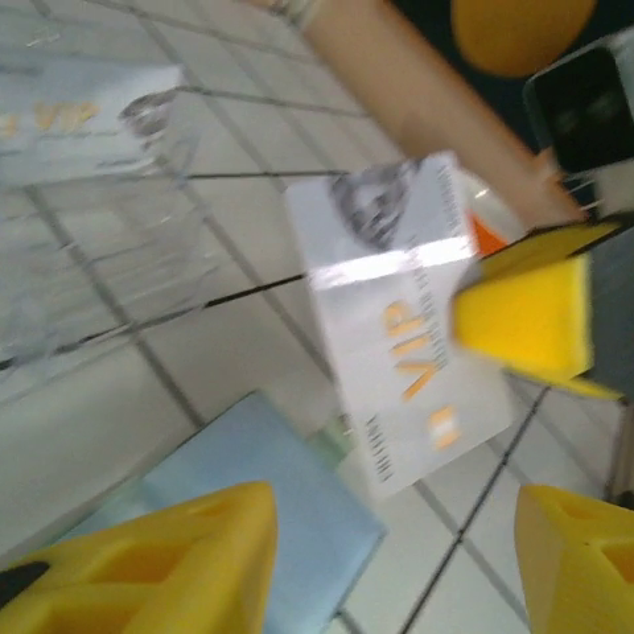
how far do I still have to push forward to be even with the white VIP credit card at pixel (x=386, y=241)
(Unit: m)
The white VIP credit card at pixel (x=386, y=241): 0.07 meters.

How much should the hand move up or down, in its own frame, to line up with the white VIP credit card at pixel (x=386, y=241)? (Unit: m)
The up/down offset of the white VIP credit card at pixel (x=386, y=241) from the tool axis, in the gripper frame, is 0.03 meters up.

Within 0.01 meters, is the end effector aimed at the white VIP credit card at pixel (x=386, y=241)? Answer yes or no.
No

